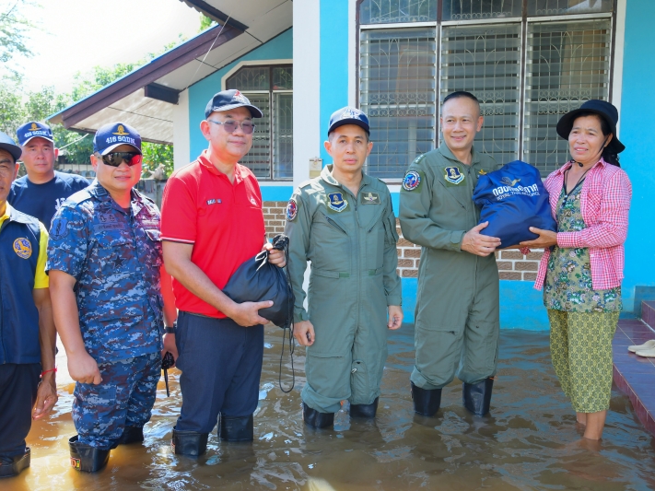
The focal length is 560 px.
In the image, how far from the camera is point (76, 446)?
112 inches

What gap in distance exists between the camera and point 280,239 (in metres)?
3.00

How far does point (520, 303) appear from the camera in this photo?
18.9ft

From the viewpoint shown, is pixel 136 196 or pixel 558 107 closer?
pixel 136 196

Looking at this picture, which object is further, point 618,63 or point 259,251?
point 618,63

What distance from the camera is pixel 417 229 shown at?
11.1ft

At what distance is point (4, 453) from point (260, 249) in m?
1.64

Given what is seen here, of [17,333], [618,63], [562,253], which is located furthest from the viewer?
[618,63]

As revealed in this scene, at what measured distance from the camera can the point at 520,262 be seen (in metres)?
5.72

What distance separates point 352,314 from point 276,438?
87 cm

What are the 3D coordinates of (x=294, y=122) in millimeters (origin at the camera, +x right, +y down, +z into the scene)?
(-360, -1332, 6092)

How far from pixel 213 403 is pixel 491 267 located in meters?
1.86

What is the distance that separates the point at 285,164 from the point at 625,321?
538 cm

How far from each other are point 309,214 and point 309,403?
3.70ft

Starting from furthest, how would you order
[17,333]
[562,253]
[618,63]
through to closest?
[618,63] > [562,253] > [17,333]

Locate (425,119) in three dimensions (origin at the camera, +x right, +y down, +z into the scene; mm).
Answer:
(1039, -1342, 5935)

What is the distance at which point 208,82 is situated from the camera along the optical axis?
9.09 m

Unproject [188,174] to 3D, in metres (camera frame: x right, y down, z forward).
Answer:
(-0.70, -0.36, 2.85)

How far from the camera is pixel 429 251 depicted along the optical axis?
11.7ft

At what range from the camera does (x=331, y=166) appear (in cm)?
352

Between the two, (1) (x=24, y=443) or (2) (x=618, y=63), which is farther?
(2) (x=618, y=63)

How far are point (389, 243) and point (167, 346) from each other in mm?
1438

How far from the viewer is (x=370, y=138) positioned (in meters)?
6.09
